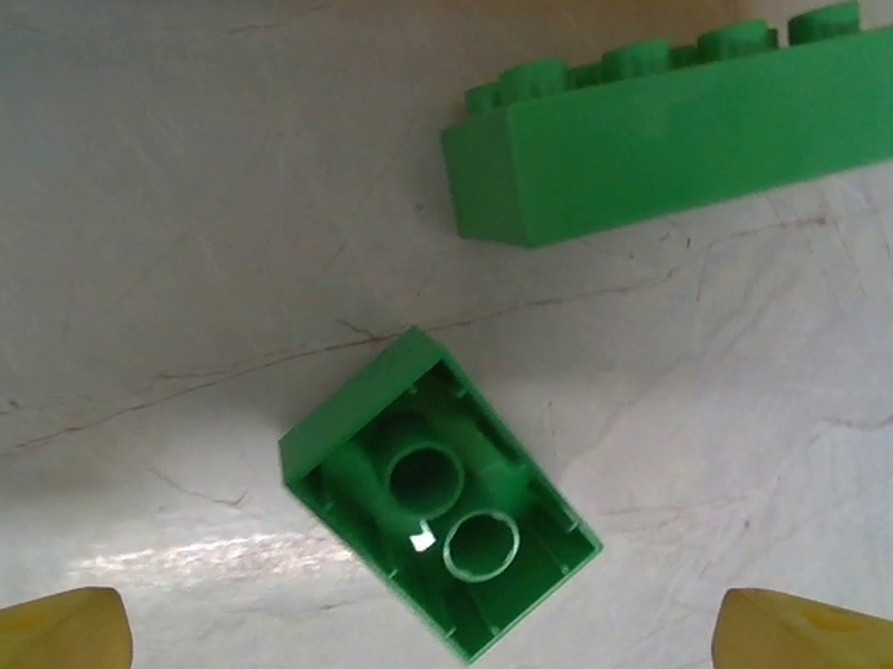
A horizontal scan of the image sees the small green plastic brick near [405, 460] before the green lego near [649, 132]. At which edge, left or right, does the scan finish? Right.
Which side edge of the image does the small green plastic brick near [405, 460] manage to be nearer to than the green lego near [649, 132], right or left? Left.
